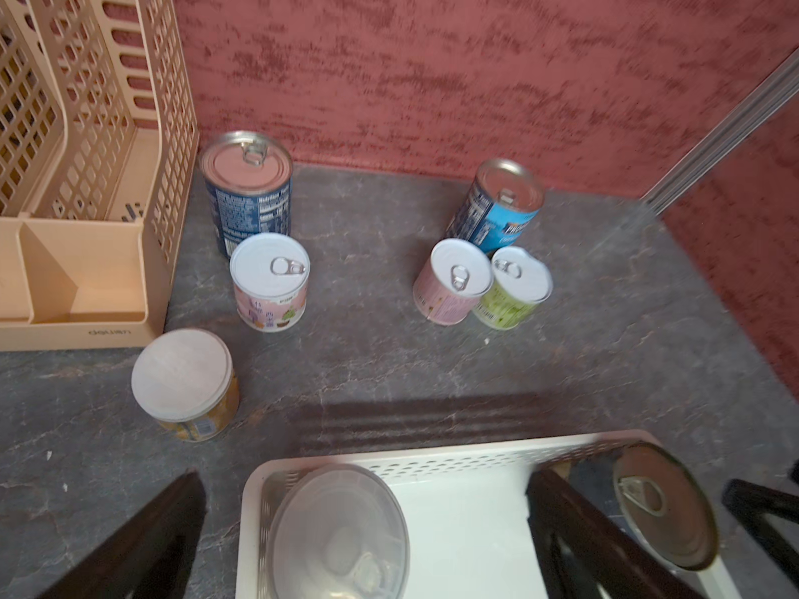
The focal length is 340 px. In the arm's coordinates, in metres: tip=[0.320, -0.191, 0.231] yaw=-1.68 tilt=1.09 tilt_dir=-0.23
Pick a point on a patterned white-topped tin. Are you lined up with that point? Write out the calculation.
Patterned white-topped tin: pixel (269, 282)
Spot straight below the gripper: (329, 512)
Error right in the image ≈ -0.056 m
Error up in the image ≈ 0.181 m
Image right, in the arm's axes = (cos(yaw), sin(yaw)) = (cos(-1.68), sin(-1.68)) = (-0.109, -0.994)
Image up, in the arm's axes = (-sin(yaw), cos(yaw)) = (0.994, -0.109)
Move = error right · image right + error up · image up = -0.056 · (-0.109, -0.994) + 0.181 · (0.994, -0.109) = (0.186, 0.036) m
Target = tip + move = (0.320, -0.191) + (0.186, 0.036) = (0.506, -0.155) m
Length of the move = √(0.186² + 0.036²) = 0.189 m
Lined up (within 0.02 m)? 0.189 ≥ 0.02, so no
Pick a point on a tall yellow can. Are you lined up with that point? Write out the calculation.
Tall yellow can: pixel (336, 528)
Spot straight below the gripper: (329, 512)
Error right in the image ≈ 0.004 m
Error up in the image ≈ -0.006 m
Image right, in the arm's axes = (cos(yaw), sin(yaw)) = (cos(-1.68), sin(-1.68)) = (-0.109, -0.994)
Image up, in the arm's axes = (-sin(yaw), cos(yaw)) = (0.994, -0.109)
Move = error right · image right + error up · image up = 0.004 · (-0.109, -0.994) + (-0.006) · (0.994, -0.109) = (-0.006, -0.003) m
Target = tip + move = (0.320, -0.191) + (-0.006, -0.003) = (0.314, -0.194) m
Length of the move = √((-0.006)² + (-0.003)²) = 0.007 m
Lined up (within 0.02 m)? 0.007 < 0.02, so yes
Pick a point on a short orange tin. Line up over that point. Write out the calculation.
Short orange tin: pixel (185, 383)
Spot straight below the gripper: (329, 512)
Error right in the image ≈ -0.099 m
Error up in the image ≈ 0.080 m
Image right, in the arm's axes = (cos(yaw), sin(yaw)) = (cos(-1.68), sin(-1.68)) = (-0.109, -0.994)
Image up, in the arm's axes = (-sin(yaw), cos(yaw)) = (0.994, -0.109)
Move = error right · image right + error up · image up = -0.099 · (-0.109, -0.994) + 0.080 · (0.994, -0.109) = (0.090, 0.090) m
Target = tip + move = (0.320, -0.191) + (0.090, 0.090) = (0.410, -0.101) m
Length of the move = √(0.090² + 0.090²) = 0.127 m
Lined up to begin with (within 0.02 m)? 0.127 ≥ 0.02, so no
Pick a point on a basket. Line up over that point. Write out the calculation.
Basket: pixel (461, 450)
Spot straight below the gripper: (329, 512)
Error right in the image ≈ 0.107 m
Error up in the image ≈ 0.044 m
Image right, in the arm's axes = (cos(yaw), sin(yaw)) = (cos(-1.68), sin(-1.68)) = (-0.109, -0.994)
Image up, in the arm's axes = (-sin(yaw), cos(yaw)) = (0.994, -0.109)
Move = error right · image right + error up · image up = 0.107 · (-0.109, -0.994) + 0.044 · (0.994, -0.109) = (0.032, -0.111) m
Target = tip + move = (0.320, -0.191) + (0.032, -0.111) = (0.352, -0.302) m
Length of the move = √(0.032² + (-0.111)²) = 0.116 m
Lined up to begin with (within 0.02 m)? 0.116 ≥ 0.02, so no
